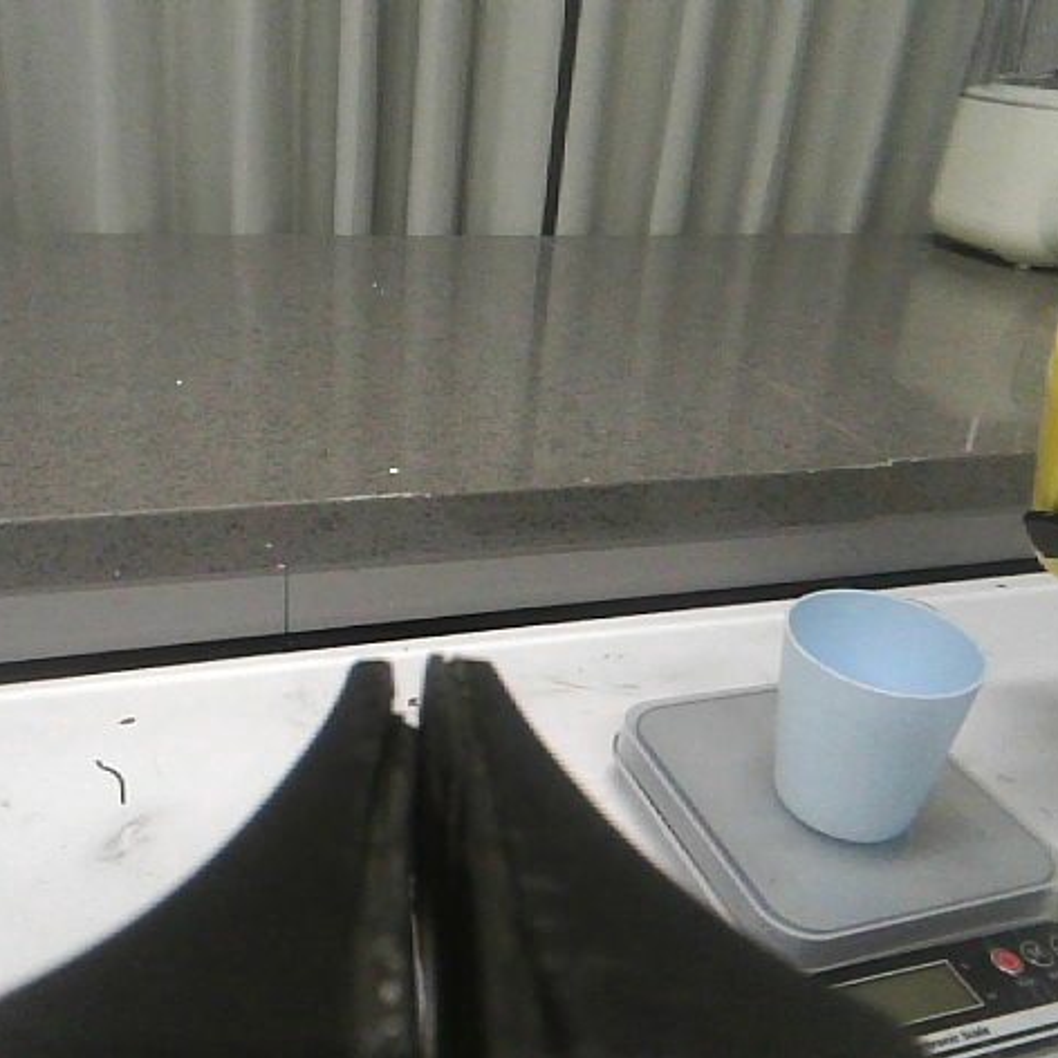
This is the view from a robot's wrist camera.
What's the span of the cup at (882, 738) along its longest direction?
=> roughly 0.101 metres
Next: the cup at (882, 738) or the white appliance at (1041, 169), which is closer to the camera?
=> the cup
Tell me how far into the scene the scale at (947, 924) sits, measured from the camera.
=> roughly 0.429 metres
